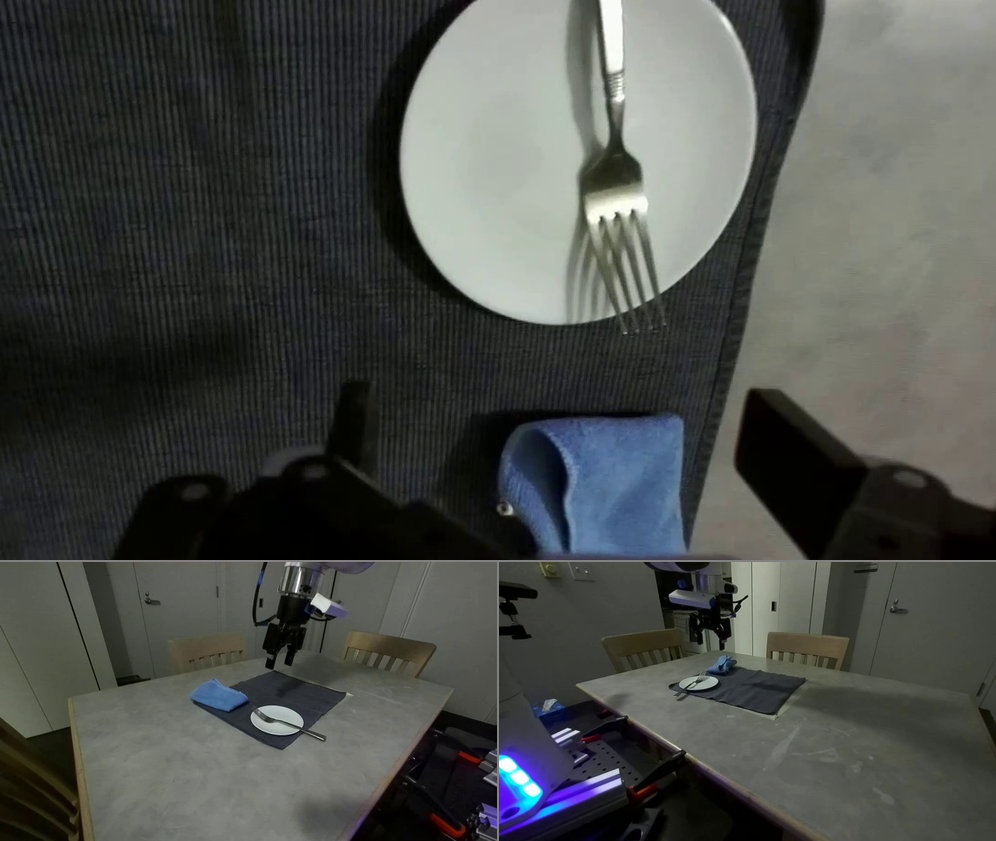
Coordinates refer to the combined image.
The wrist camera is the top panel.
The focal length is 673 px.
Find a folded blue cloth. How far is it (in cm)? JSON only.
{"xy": [631, 486], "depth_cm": 30.4}
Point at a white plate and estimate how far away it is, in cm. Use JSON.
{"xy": [493, 164], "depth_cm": 26.0}
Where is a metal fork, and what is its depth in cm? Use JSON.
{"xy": [615, 175], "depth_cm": 26.1}
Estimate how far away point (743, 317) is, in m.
0.31
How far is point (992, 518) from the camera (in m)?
0.11
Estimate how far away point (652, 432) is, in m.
0.30
